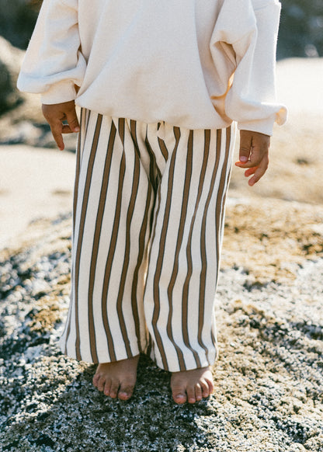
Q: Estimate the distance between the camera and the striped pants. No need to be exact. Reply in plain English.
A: Estimated at 1.5 m.
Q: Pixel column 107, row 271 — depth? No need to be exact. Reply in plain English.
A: Roughly 1.4 m.
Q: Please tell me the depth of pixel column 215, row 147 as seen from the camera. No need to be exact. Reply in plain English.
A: 1.4 m from the camera.
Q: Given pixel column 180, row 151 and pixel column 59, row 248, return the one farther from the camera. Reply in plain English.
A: Pixel column 59, row 248 is further away.
